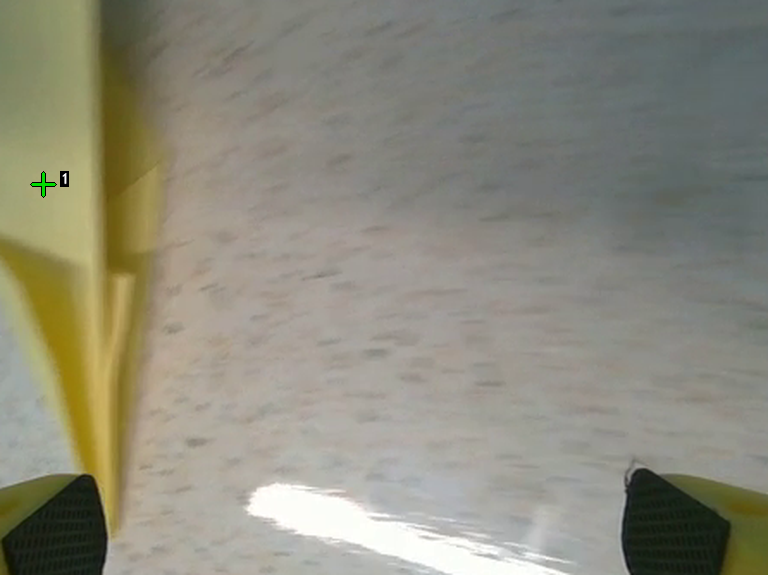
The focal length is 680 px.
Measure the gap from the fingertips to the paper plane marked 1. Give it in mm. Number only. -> 181
